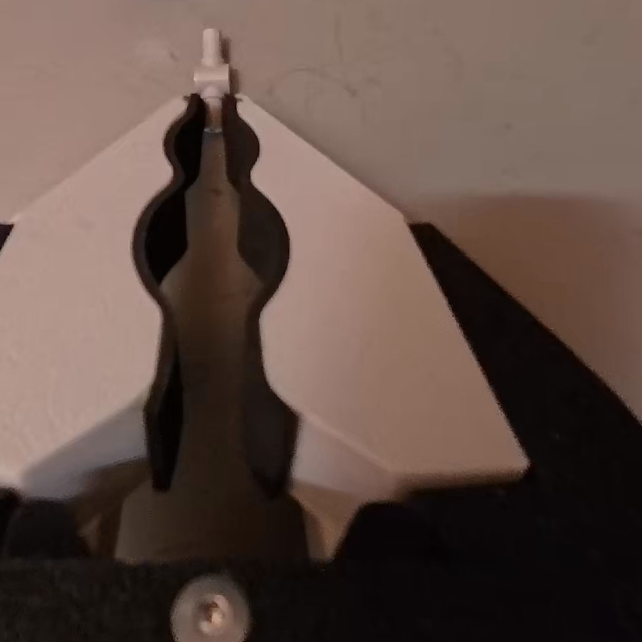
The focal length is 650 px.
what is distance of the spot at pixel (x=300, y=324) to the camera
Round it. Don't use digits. eight centimetres
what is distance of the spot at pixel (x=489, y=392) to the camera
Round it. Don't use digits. eight centimetres
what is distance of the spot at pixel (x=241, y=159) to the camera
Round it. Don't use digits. twelve centimetres
